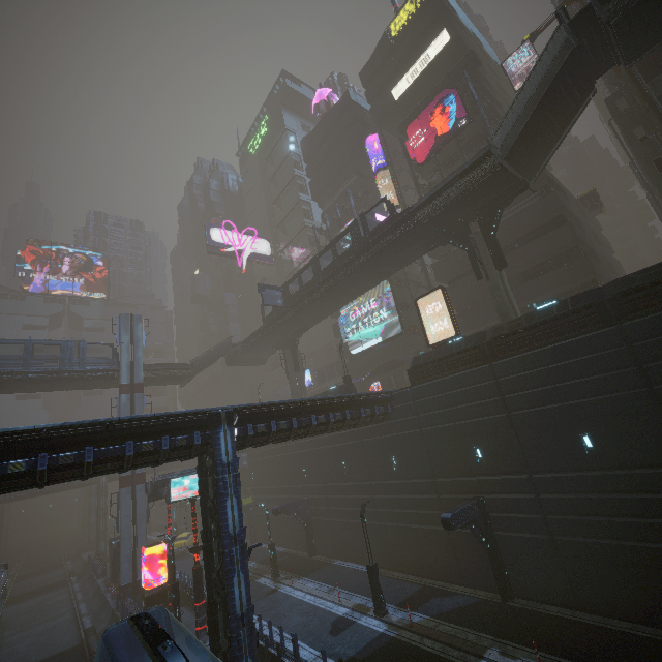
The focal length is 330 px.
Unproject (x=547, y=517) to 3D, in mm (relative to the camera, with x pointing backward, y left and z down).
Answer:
(-16406, -10741, 9254)

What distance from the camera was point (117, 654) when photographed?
39.9 ft

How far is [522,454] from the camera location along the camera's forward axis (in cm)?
1758

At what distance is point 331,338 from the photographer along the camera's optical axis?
2121 inches

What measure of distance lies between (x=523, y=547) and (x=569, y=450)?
577 cm

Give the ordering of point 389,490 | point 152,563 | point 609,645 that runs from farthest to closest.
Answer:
point 152,563 > point 389,490 > point 609,645

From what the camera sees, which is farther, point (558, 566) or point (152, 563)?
point (152, 563)

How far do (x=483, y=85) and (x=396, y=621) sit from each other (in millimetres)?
43438

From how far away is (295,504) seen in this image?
30609 millimetres

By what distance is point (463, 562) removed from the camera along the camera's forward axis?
779 inches

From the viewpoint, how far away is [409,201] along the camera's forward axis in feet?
172

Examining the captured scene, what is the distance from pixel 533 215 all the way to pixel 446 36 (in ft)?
73.5

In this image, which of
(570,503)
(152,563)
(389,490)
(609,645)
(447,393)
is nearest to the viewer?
(609,645)

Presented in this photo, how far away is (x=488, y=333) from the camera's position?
2008 cm

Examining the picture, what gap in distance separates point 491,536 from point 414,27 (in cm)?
5167

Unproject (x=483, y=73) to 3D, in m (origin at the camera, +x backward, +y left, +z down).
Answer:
(-34.06, -15.70, -26.45)

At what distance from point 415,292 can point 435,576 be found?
28.4 metres

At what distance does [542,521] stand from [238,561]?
14783 mm

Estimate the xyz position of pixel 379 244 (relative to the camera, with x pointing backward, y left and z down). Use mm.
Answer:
(-26984, -3921, -7041)

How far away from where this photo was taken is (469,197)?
22.5 m

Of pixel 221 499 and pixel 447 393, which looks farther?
pixel 447 393

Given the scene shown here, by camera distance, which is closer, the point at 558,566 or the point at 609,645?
the point at 609,645

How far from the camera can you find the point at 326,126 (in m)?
50.1
